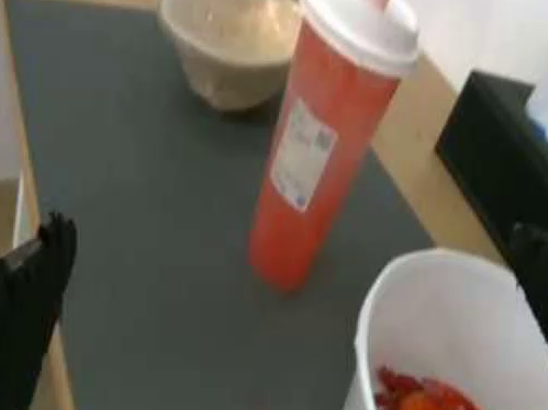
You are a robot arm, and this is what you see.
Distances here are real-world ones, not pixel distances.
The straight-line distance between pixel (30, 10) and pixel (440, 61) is 26 in.
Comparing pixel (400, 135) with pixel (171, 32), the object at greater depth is pixel (400, 135).
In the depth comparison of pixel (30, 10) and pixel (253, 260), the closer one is pixel (253, 260).
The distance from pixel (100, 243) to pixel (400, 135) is 17 in.
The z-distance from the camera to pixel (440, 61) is 37 in.
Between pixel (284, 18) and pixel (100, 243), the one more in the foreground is pixel (100, 243).
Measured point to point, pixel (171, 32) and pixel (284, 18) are 7 in apart.
